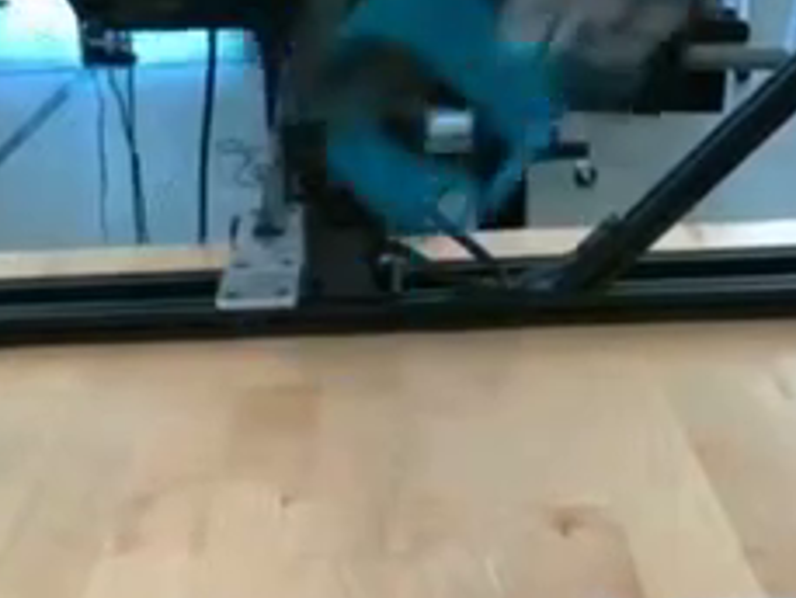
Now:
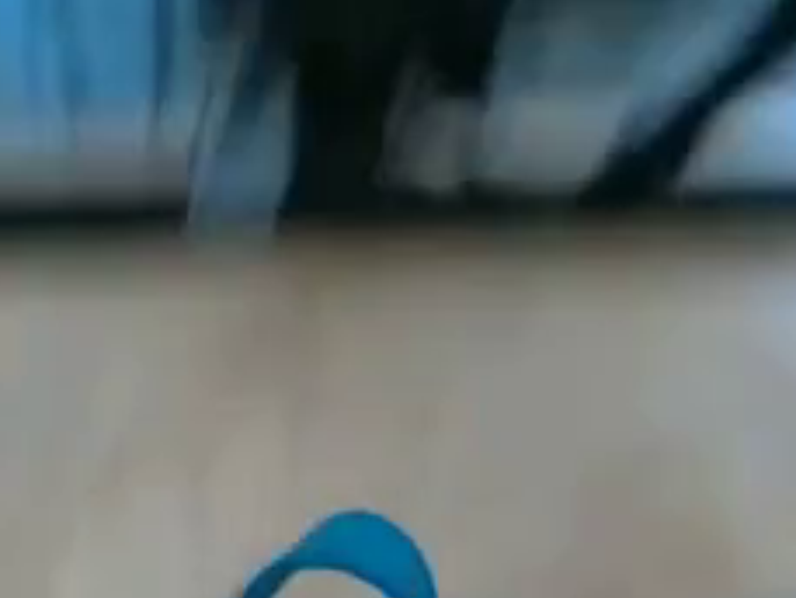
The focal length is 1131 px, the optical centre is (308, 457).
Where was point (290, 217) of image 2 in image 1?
[300, 313]
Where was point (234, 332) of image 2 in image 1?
[247, 404]
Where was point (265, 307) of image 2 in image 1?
[276, 385]
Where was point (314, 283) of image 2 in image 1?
[321, 364]
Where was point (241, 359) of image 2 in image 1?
[251, 427]
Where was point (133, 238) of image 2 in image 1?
[169, 328]
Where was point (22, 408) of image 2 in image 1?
[63, 466]
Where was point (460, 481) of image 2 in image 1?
[425, 524]
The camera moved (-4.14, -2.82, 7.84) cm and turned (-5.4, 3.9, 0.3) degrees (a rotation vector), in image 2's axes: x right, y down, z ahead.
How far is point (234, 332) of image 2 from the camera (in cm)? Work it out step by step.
Match in image 1: (247, 404)
Lens distortion: small
Without the rotation = (247, 404) rotated by (5.4, -3.9, -0.3) degrees = (168, 296)
Disparity in x = 168 - 234 = -66 px
Pixels from centre = 168 - 308 = -140 px
Depth = (focal length * move right - pixels from centre * move ahead) / disparity = (1131 * (-4.14) - (-140) * 7.84) / (-66) = (-4682.34 - (-1097.6)) / (-66) = -3584.74 / (-66) = 54.3 cm
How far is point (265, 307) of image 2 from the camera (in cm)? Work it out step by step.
Match in image 1: (276, 385)
Lens distortion: small
Without the rotation = (276, 385) rotated by (5.4, -3.9, -0.3) degrees = (197, 277)
Disparity in x = 197 - 265 = -68 px
Pixels from centre = 197 - 308 = -111 px
Depth = (focal length * move right - pixels from centre * move ahead) / disparity = (1131 * (-4.14) - (-111) * 7.84) / (-68) = (-4682.34 - (-870.24)) / (-68) = -3812.1 / (-68) = 56.1 cm
